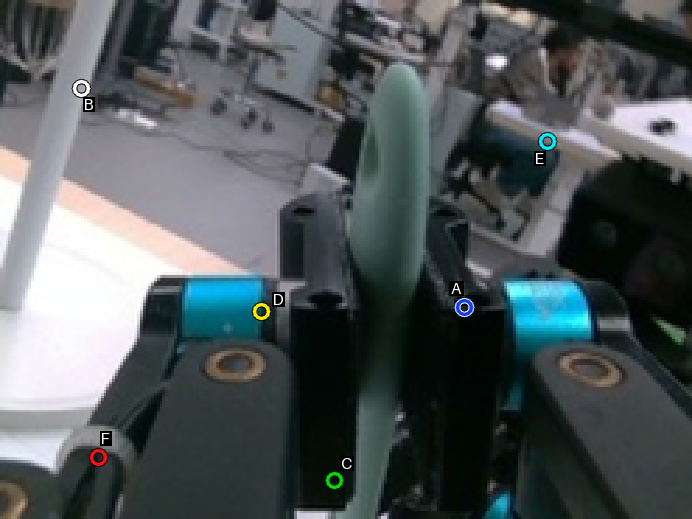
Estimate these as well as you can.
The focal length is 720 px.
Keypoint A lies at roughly 8 centimeters from the camera.
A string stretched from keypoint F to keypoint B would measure 36 centimeters.
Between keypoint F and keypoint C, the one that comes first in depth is keypoint F.
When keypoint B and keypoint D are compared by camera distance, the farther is keypoint B.
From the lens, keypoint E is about 280 centimeters away.
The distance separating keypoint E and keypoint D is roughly 285 centimeters.
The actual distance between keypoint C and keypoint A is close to 3 centimeters.
